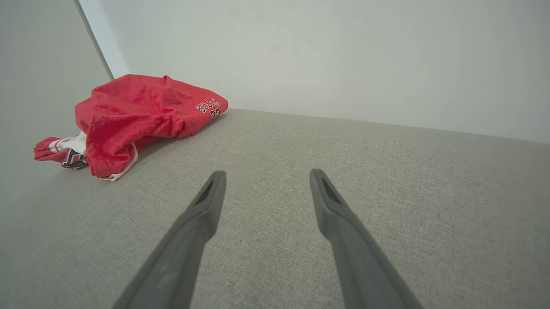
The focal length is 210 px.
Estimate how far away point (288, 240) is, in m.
0.180
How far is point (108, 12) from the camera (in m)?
0.803
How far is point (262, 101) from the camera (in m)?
0.666
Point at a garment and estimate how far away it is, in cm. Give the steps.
Position in the image: (137, 116)
Edges: (104, 84), (142, 149)
Span in pixels = sqrt((142 - 104)^2 + (149 - 84)^2) = 75 px
Real span ≈ 12.3 cm
Distance from the camera = focal length * real span / span in pixels = 210 * 12.3 / 75 = 34.4 cm
